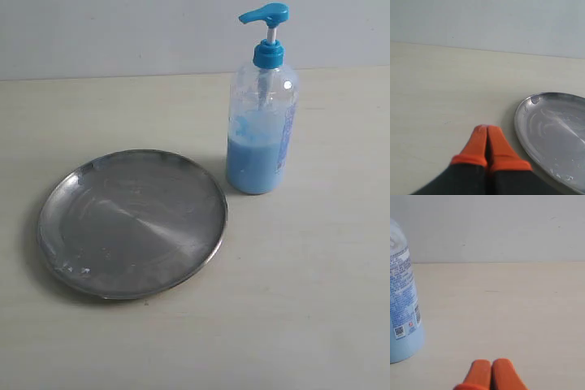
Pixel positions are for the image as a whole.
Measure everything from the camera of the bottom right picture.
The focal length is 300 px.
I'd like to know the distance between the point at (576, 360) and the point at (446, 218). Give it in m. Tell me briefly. Around 0.409 meters, point to point.
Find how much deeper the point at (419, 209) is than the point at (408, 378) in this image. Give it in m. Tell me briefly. Something like 0.259 meters.
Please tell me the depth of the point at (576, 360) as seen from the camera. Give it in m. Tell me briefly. Maybe 0.404 meters.
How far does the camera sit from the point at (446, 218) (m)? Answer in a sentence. The depth is 0.654 meters.
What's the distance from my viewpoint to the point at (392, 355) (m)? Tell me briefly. 0.407 meters or so.
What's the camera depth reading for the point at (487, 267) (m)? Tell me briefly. Close to 0.675 meters.
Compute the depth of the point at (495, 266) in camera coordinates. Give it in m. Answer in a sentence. Its depth is about 0.679 meters.
